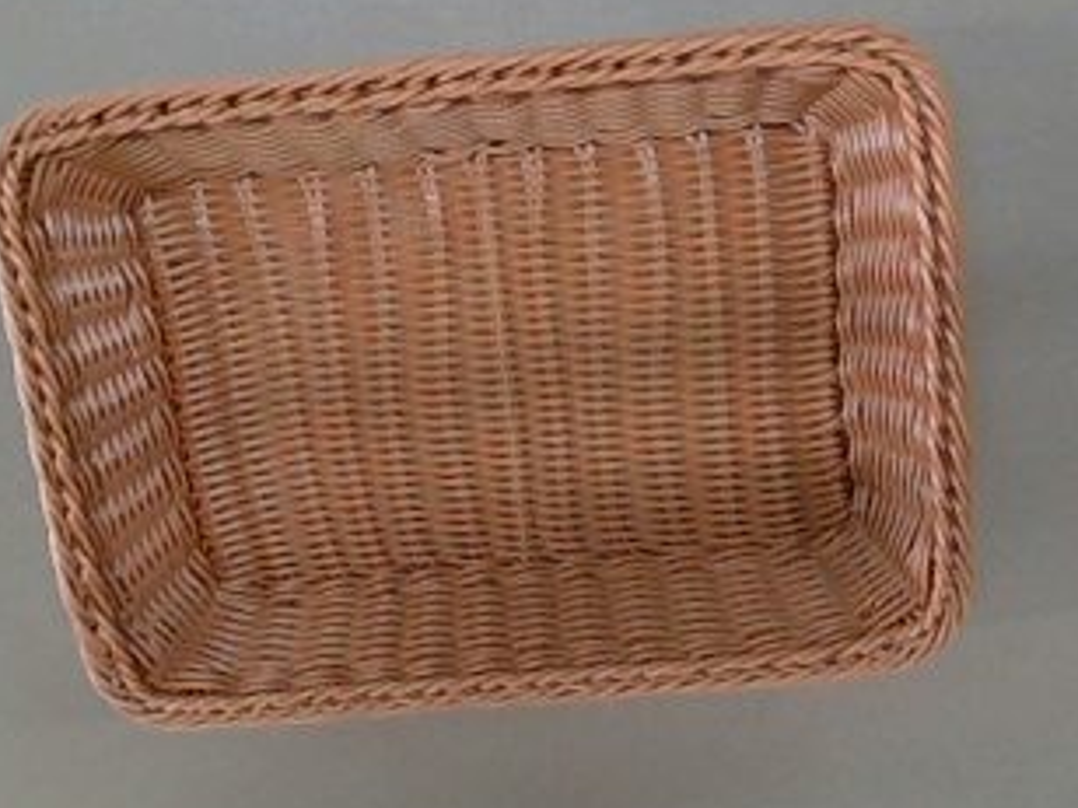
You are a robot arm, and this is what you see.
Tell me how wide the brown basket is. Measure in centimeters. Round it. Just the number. 24
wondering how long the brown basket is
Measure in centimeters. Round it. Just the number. 34
